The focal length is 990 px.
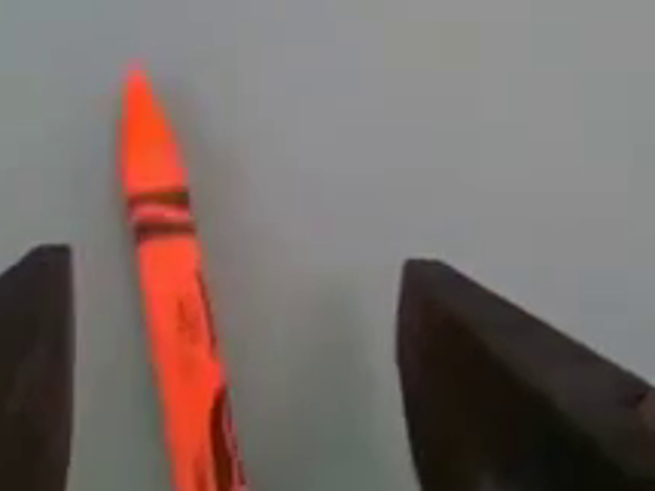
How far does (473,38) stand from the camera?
0.146 metres

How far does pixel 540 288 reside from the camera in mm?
143

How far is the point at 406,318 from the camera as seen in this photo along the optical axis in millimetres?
105

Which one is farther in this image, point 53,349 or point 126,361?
point 126,361

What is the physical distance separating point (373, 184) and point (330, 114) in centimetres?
1.2

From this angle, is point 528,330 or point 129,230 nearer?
point 528,330

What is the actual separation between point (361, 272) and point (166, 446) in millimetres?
35

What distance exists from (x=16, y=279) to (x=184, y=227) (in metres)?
0.034

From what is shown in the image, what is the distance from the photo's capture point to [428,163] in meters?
0.143

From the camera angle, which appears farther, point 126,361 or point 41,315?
point 126,361

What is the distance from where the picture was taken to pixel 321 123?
0.142 metres

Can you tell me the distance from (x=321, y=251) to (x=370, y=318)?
0.44 inches

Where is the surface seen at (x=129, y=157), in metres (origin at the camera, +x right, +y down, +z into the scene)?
(-0.026, -0.012, 0.129)

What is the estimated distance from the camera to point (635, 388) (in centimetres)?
8.1

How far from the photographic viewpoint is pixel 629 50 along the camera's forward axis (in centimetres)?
14.9

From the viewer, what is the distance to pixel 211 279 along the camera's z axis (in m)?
0.137

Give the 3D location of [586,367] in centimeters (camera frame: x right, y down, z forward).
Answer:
(2.0, 0.9, 8.4)

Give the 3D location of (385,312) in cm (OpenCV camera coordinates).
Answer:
(0.7, 0.9, 14.0)

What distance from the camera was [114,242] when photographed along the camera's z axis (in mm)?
136

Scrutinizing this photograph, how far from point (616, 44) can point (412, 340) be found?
0.069 m

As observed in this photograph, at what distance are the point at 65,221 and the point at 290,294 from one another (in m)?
0.033
